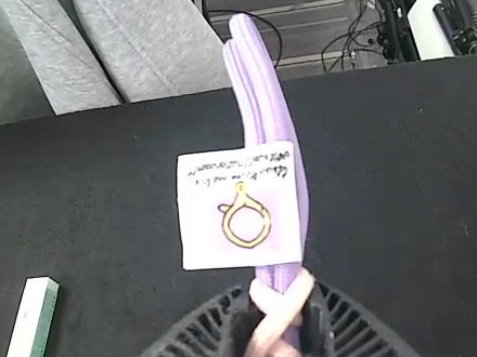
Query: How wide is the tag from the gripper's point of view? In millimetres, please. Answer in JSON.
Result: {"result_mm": 32}
